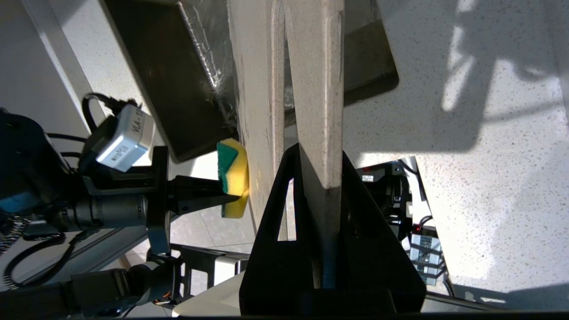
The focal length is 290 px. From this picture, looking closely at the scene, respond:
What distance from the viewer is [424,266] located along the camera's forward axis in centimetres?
106.7

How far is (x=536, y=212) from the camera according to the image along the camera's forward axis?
379mm

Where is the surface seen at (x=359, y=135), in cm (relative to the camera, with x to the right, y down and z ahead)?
(11.5, -3.9, 45.3)

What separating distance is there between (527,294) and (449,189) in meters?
0.195

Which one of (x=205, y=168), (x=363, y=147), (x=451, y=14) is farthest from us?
(x=205, y=168)

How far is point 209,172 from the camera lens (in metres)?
0.607

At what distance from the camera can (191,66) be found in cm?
73.7

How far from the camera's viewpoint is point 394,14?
38.4 cm

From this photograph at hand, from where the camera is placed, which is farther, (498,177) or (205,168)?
(205,168)

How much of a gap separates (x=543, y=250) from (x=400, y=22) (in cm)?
37.3

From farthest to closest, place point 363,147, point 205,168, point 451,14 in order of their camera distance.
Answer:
point 205,168 > point 363,147 > point 451,14

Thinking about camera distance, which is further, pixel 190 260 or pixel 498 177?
pixel 190 260

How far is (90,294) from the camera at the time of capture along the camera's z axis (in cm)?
52.3

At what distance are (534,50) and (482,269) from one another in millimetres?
315

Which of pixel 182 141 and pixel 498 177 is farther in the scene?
pixel 182 141

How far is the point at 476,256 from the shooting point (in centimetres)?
43.1

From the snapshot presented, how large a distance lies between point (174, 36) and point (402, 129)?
601mm

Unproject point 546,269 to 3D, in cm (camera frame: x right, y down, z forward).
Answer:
(36.6, 15.5, 39.5)

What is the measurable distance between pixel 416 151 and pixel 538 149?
14.3 centimetres

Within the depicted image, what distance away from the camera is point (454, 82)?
1.231ft

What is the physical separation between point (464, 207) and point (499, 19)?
252mm

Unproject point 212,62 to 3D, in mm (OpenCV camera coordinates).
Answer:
(-196, -256, 742)

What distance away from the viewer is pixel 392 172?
1121 millimetres
